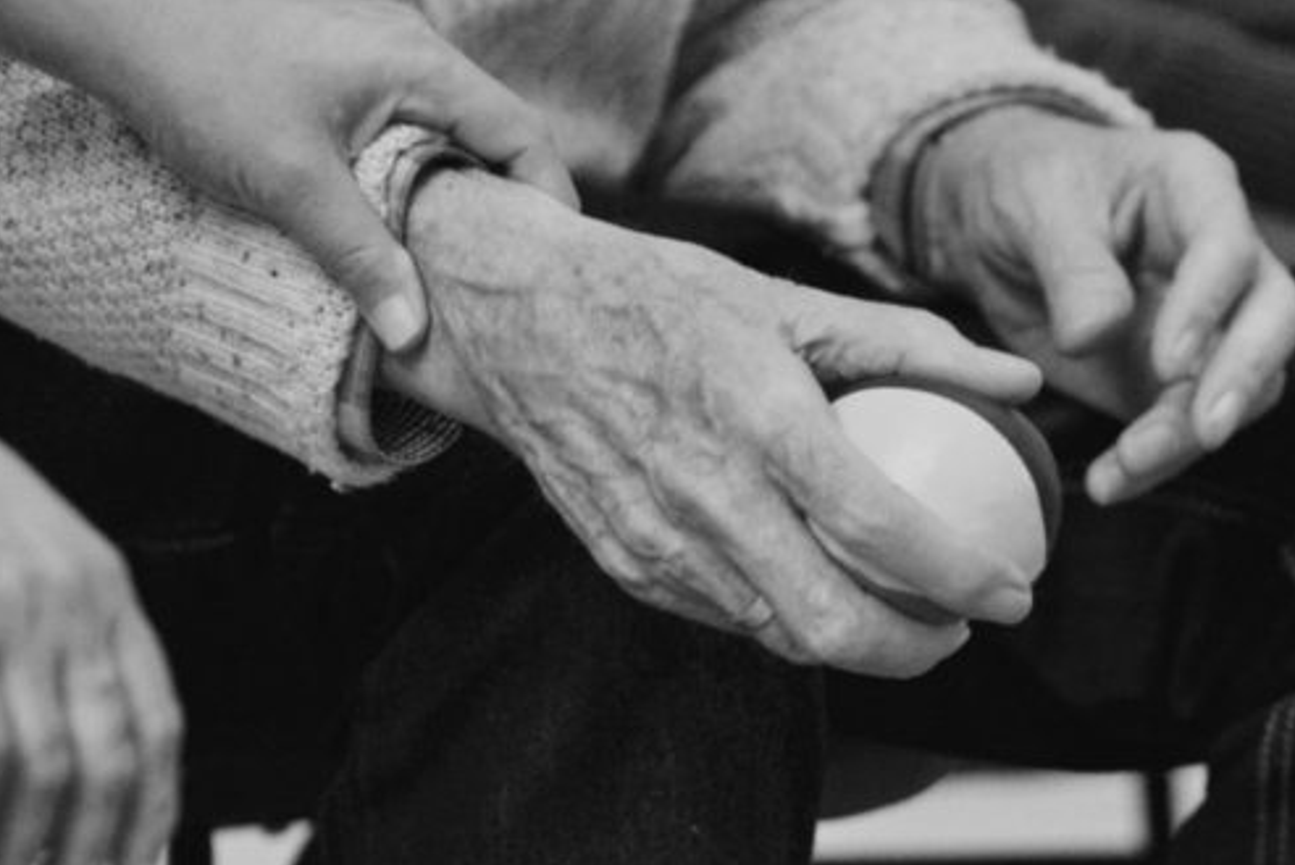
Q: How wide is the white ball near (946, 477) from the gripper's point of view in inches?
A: About 2.4 inches
